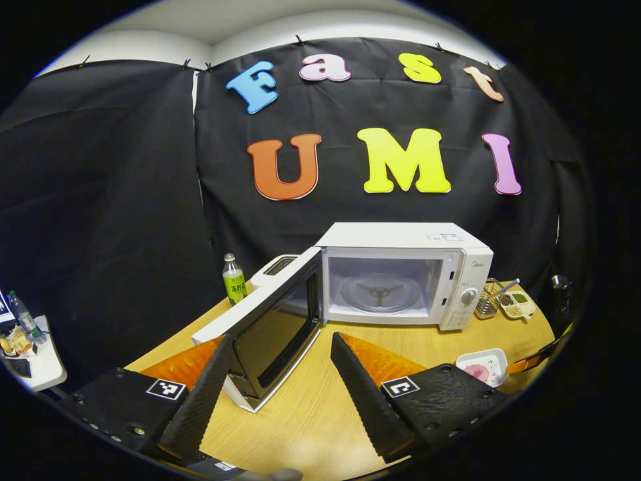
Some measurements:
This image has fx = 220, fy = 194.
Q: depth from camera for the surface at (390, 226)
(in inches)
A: Approx. 23.4 in
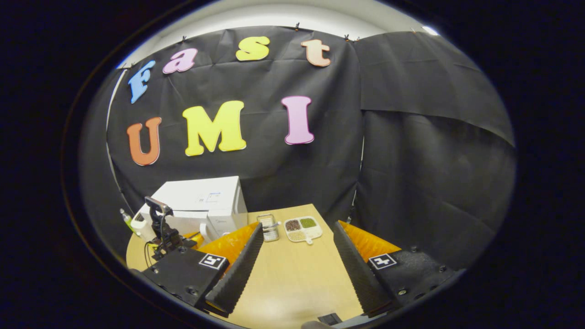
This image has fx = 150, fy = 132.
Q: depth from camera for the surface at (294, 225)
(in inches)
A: Approx. 24.0 in
